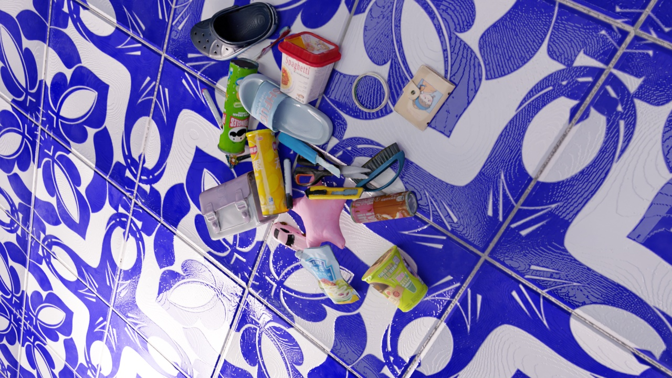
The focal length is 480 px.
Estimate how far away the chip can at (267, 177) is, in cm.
120.6
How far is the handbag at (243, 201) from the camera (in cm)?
129.3
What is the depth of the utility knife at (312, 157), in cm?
113.9
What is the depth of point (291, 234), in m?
1.244
